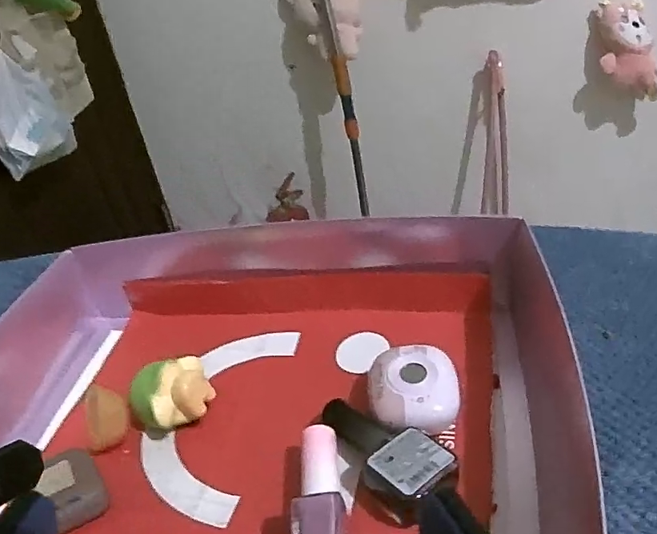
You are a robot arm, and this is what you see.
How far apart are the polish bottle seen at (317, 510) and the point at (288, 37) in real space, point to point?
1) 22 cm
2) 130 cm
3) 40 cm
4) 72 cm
2
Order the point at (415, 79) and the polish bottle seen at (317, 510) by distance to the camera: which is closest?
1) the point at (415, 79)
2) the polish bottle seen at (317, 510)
2
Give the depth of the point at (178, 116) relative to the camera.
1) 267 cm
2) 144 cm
2
